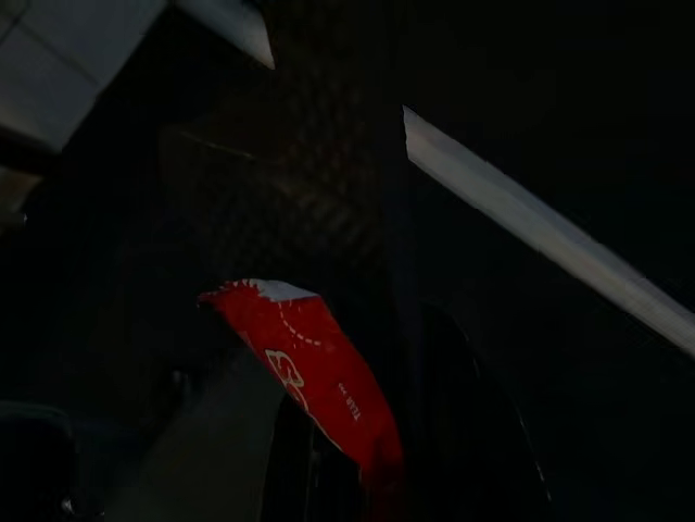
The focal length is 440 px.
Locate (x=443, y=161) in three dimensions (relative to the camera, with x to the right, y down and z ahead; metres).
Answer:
(0.136, -0.130, 0.616)

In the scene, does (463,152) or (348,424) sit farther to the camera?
(463,152)

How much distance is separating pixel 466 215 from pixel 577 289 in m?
0.182

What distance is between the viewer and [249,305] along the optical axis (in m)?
0.063

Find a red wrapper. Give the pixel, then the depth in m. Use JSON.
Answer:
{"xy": [318, 383], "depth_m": 0.060}

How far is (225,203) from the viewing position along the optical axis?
110mm

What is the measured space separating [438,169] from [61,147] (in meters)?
0.595

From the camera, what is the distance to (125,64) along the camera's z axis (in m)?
0.681

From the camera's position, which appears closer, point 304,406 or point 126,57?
point 304,406

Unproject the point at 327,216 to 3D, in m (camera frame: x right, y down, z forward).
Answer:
(-0.004, -0.007, 0.090)

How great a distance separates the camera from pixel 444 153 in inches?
24.22

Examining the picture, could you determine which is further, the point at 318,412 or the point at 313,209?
the point at 313,209

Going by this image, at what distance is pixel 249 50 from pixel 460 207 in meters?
0.406

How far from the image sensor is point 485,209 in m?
0.607

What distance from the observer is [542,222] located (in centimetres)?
60.4

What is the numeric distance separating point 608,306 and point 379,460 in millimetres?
633

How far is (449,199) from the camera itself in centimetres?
60.9

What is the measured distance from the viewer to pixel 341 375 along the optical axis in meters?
0.059
